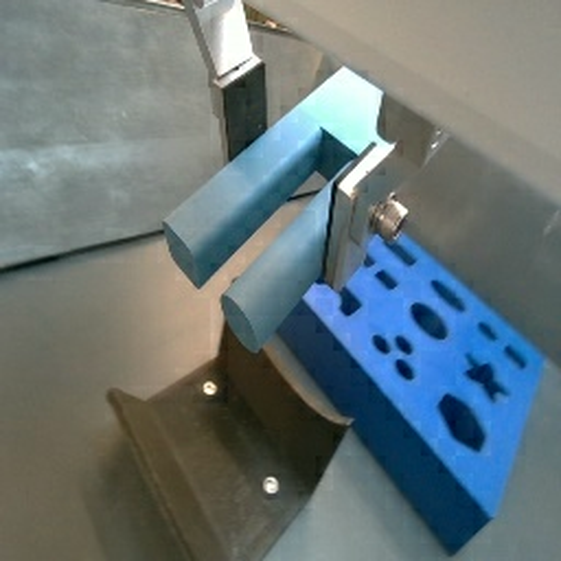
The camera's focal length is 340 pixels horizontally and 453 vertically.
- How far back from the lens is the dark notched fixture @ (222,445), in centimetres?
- 25.9 centimetres
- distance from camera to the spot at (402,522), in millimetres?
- 272 millimetres
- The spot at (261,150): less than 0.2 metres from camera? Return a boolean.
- true
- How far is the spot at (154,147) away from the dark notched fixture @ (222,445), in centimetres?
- 27.5 centimetres
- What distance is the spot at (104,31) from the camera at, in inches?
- 14.8 inches
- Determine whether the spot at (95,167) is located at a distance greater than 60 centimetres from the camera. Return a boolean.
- false
